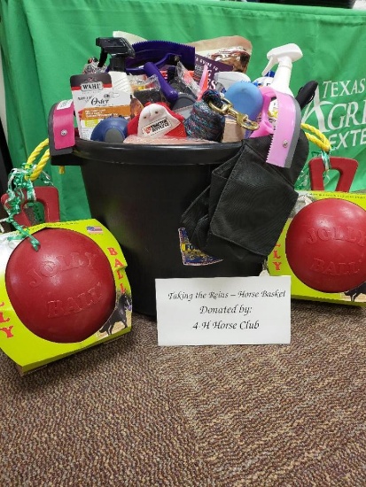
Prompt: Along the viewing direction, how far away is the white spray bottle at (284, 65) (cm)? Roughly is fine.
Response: ~133 cm.

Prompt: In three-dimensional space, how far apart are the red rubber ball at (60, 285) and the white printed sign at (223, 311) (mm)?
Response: ~373 mm.

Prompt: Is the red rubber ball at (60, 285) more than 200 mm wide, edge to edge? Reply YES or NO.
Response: YES.

